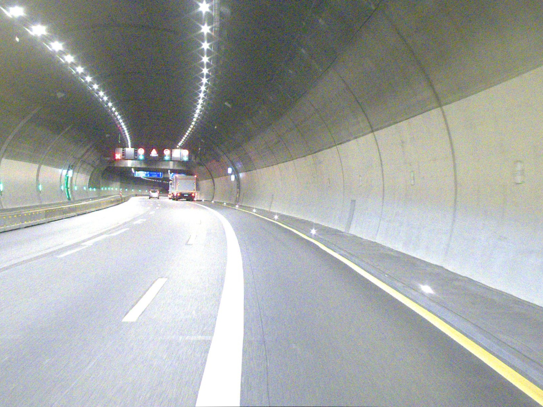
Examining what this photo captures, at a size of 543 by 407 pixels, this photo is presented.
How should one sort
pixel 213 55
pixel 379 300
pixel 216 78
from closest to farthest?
pixel 379 300 → pixel 213 55 → pixel 216 78

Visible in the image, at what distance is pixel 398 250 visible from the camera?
93.1ft

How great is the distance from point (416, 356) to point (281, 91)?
39.0m

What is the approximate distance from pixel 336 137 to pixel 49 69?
18452 mm

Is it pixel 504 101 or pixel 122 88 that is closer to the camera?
pixel 504 101

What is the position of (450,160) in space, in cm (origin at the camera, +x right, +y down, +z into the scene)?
(352, -83, 2284)

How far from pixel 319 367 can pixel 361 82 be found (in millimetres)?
20888

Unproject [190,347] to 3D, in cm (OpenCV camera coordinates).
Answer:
(-78, 137, 1115)

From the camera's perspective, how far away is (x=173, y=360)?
1026cm

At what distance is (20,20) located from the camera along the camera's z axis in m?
41.3

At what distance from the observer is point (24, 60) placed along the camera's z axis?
49.9m

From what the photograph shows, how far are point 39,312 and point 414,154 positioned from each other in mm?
14744

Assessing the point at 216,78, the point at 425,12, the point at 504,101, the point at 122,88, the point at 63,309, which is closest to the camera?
the point at 63,309

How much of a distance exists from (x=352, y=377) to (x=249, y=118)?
217 feet

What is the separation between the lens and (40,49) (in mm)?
49195

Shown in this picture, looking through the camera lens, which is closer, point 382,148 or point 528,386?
point 528,386

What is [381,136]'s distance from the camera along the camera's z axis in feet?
105

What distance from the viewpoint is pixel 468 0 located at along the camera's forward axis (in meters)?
16.3

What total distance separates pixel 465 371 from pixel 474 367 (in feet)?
1.06

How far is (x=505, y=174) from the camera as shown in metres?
18.2

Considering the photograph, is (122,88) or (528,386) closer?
(528,386)

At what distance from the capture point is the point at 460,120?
2108 centimetres

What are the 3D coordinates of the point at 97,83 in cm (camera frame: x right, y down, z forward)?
(-1000, -684, 6679)
